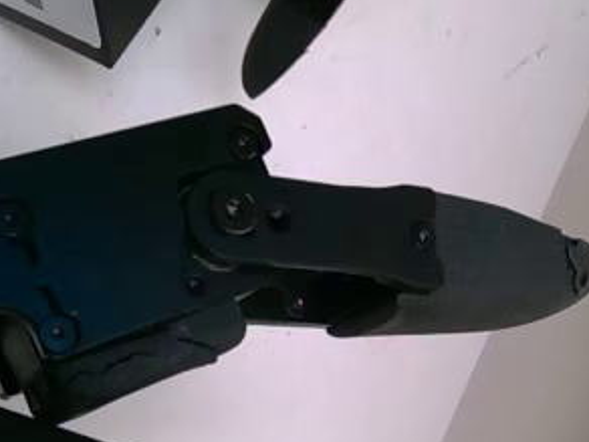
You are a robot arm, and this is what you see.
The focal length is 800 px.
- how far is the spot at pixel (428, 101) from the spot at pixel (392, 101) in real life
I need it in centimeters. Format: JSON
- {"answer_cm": 4.6}
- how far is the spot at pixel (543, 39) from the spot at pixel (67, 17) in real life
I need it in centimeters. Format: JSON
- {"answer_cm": 48.0}
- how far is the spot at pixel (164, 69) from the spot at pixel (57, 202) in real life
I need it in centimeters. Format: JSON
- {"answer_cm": 20.8}
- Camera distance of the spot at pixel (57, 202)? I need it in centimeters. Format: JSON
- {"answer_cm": 8.0}
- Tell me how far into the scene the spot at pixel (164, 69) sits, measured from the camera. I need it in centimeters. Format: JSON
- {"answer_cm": 28.1}
